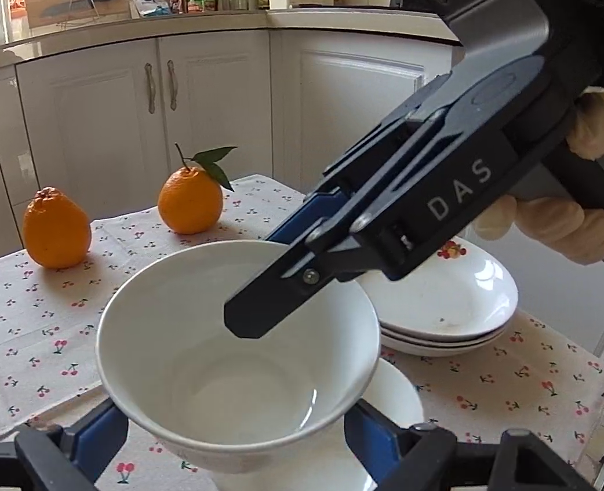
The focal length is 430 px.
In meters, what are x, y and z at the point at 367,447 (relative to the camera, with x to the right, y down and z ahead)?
(0.022, 0.061, 0.122)

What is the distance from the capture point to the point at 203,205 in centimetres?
50.7

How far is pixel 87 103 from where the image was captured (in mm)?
977

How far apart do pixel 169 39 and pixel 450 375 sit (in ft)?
3.594

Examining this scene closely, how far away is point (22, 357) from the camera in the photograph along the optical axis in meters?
0.315

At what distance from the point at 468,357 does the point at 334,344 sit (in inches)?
9.03

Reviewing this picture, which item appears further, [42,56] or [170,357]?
[42,56]

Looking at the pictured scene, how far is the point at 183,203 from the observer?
0.498m

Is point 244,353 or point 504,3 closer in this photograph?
point 504,3

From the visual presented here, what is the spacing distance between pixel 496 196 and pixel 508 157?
11 millimetres

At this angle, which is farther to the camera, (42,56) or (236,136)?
(236,136)

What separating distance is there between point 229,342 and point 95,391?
0.574ft

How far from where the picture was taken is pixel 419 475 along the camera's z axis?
7.5 cm

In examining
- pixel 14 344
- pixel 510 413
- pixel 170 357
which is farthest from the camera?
pixel 14 344

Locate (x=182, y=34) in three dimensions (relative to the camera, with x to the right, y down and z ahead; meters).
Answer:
(-0.309, -0.600, 1.073)

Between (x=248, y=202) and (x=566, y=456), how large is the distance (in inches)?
20.13

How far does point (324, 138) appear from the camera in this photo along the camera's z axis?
4.119ft

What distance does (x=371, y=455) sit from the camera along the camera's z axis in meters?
0.118

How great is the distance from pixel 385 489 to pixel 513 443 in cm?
4.0

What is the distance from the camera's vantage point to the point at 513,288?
369 millimetres

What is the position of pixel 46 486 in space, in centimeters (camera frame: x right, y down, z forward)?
(-4.7, 4.5, 6.1)

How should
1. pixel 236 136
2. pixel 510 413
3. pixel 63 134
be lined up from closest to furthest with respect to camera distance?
1. pixel 510 413
2. pixel 63 134
3. pixel 236 136

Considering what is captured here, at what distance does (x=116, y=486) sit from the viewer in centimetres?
22.5
